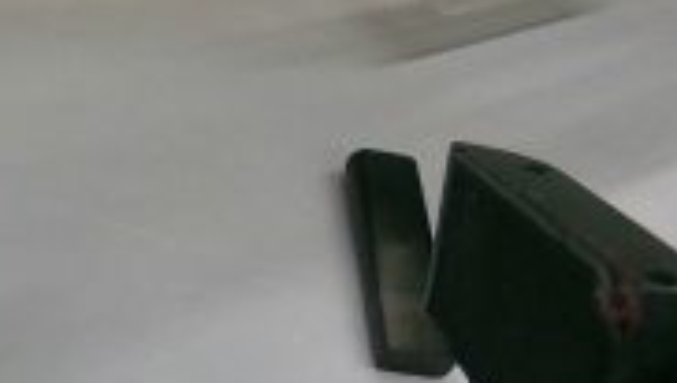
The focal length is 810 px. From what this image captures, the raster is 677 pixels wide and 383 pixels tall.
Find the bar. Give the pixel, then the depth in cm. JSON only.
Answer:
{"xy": [392, 258], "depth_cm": 19.1}

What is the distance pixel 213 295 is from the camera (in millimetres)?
173

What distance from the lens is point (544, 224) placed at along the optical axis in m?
0.095

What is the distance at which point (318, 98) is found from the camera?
239 mm

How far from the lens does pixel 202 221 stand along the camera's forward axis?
0.617 ft

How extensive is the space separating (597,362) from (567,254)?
1.1 centimetres

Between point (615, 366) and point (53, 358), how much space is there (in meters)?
0.104

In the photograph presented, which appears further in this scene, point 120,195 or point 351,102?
point 351,102

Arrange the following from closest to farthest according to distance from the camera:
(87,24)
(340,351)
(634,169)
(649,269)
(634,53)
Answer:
(649,269) → (340,351) → (87,24) → (634,169) → (634,53)

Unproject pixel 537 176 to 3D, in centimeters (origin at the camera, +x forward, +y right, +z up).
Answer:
(10.7, 2.3, 0.2)

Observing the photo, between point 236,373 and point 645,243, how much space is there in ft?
0.300

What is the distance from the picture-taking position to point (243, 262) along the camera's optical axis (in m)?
0.183

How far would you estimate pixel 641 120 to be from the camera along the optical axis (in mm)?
289

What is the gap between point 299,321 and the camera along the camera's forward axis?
0.177 metres

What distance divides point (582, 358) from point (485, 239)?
21mm

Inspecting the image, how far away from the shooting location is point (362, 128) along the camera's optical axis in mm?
236

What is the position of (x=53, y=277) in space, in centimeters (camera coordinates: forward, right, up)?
(16.1, -5.9, -1.8)

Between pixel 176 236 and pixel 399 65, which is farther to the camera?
pixel 399 65
